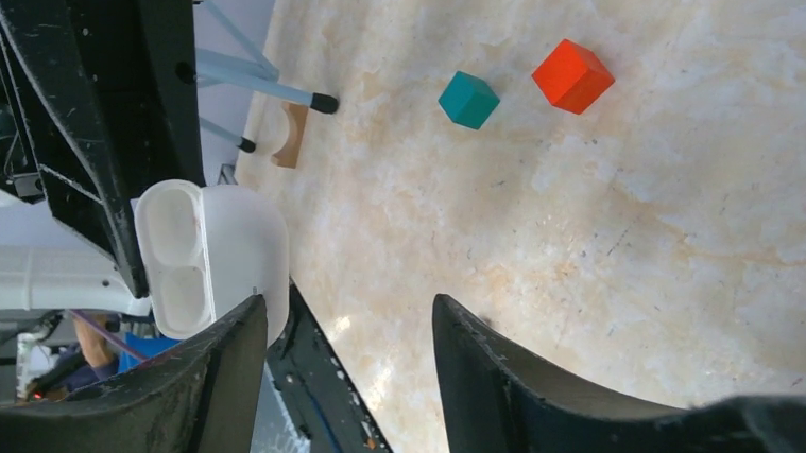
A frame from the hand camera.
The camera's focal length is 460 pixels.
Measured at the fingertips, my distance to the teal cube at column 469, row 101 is 19 centimetres.
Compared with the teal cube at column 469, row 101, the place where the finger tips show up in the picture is lower.
